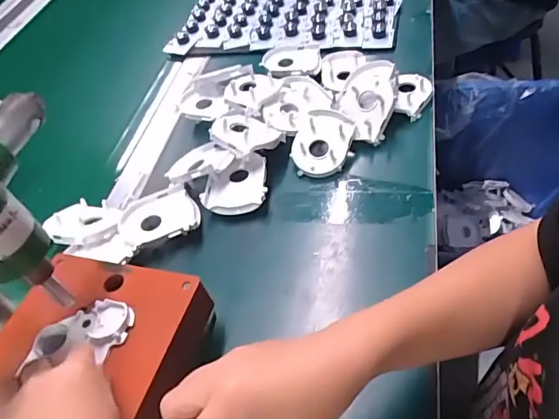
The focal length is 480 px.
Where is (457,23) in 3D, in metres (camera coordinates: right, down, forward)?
(0.381, -0.398, 0.987)

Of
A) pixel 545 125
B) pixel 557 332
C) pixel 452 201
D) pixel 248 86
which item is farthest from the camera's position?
pixel 452 201

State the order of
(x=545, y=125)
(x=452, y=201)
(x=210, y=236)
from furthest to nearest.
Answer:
(x=452, y=201) → (x=545, y=125) → (x=210, y=236)

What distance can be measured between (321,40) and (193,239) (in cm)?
37.0

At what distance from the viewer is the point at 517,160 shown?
2.879 feet

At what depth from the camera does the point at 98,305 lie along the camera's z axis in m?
0.402

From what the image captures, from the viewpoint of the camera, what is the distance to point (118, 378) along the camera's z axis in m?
0.370

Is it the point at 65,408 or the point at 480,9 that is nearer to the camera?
the point at 65,408

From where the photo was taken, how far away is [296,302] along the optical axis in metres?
0.455

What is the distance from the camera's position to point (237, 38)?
754mm

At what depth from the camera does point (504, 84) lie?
79.3cm

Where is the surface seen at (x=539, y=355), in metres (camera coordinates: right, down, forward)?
(0.144, 0.081, 0.255)

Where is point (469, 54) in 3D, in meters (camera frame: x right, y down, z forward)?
(0.439, -0.359, 1.064)

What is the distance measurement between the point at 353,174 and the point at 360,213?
0.054 meters

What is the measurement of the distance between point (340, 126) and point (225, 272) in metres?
0.209

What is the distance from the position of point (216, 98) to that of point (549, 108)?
575mm

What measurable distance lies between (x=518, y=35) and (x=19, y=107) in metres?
1.062

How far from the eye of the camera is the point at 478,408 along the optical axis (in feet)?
1.207

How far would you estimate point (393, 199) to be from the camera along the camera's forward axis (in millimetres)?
505

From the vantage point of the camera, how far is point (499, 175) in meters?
0.911

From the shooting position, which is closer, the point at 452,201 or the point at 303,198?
the point at 303,198

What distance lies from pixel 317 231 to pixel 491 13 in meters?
0.784

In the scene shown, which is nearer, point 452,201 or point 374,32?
point 374,32
